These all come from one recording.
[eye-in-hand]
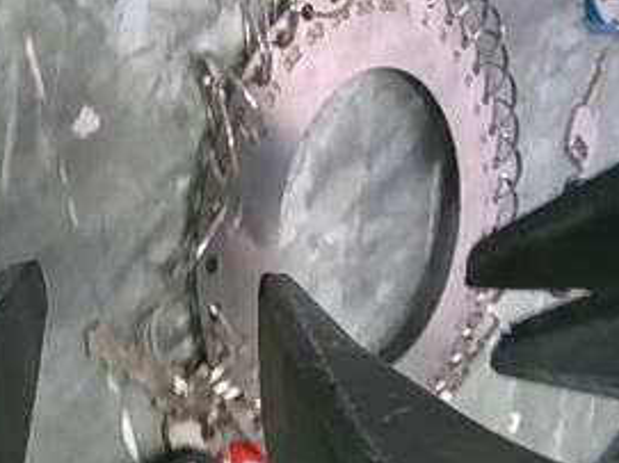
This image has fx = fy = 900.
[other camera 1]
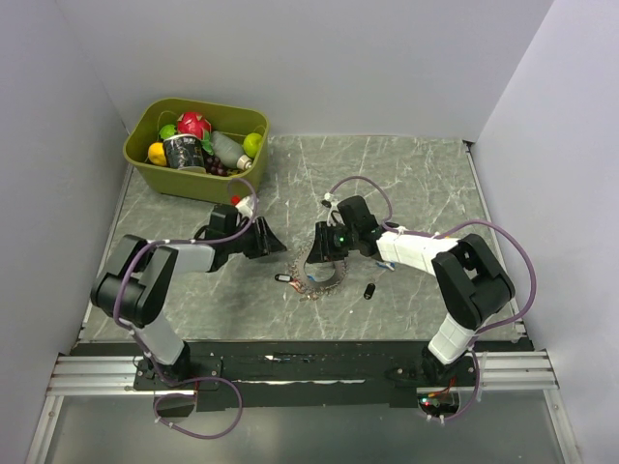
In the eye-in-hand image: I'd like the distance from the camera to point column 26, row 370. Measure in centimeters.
13.0
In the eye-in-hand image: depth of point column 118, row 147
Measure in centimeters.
18.2
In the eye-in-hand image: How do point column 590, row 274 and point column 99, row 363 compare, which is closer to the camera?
point column 99, row 363
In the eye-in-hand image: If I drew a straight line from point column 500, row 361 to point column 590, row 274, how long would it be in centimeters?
3.8
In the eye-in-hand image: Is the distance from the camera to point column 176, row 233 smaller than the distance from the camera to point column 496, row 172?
yes
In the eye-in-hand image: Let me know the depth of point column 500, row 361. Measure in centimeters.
19.9
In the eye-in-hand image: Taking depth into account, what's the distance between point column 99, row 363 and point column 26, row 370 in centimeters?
5.8
